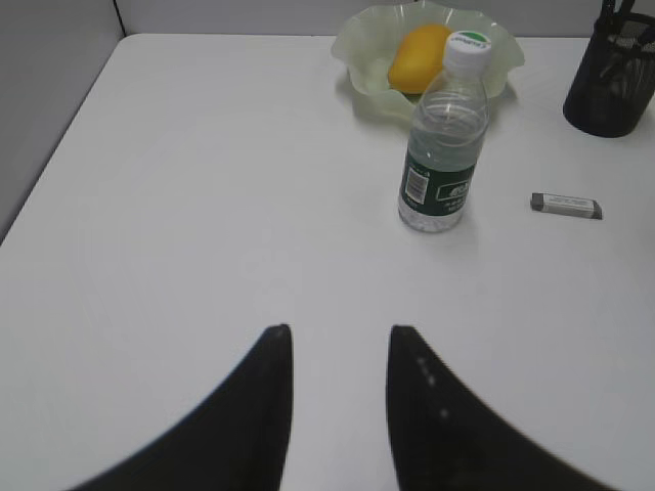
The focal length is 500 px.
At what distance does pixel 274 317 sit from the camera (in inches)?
15.62

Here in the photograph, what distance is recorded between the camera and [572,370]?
0.368 metres

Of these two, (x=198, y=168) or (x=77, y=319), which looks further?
(x=198, y=168)

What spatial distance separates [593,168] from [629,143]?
0.065 meters

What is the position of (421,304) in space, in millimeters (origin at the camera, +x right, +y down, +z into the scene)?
(75, 62, 405)

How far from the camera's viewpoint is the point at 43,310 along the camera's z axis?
1.312ft

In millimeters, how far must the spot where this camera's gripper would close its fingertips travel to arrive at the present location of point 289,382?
14

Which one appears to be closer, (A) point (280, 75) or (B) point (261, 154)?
(B) point (261, 154)

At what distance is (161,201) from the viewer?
480mm

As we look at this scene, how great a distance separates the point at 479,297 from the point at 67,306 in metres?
0.330

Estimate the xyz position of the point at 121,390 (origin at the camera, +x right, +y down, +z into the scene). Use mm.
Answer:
(-145, 115, 357)

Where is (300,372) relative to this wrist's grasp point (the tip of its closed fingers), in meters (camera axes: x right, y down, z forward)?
(-0.022, 0.070, 0.246)

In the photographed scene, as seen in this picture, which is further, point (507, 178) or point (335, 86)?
point (335, 86)

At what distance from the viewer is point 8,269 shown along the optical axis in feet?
1.400

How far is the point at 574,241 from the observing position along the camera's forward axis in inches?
17.63

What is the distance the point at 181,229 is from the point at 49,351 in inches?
5.56

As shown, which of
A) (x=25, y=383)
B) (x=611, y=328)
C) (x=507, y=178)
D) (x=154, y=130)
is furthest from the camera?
(x=154, y=130)

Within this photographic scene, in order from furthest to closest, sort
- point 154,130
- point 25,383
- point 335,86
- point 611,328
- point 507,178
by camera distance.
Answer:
point 335,86 → point 154,130 → point 507,178 → point 611,328 → point 25,383

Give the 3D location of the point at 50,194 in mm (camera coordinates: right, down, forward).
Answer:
(-264, -31, 485)

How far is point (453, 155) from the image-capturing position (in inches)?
15.34

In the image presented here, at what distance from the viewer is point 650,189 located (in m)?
0.491

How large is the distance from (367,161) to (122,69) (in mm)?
343

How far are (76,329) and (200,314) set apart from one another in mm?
93

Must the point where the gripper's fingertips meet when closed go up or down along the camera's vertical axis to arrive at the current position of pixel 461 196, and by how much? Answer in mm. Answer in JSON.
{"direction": "up", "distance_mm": 62}

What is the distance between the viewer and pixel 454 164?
0.395 meters

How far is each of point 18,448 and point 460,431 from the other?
356mm

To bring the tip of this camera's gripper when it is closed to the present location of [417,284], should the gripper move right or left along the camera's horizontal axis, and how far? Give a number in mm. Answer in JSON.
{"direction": "right", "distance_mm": 72}
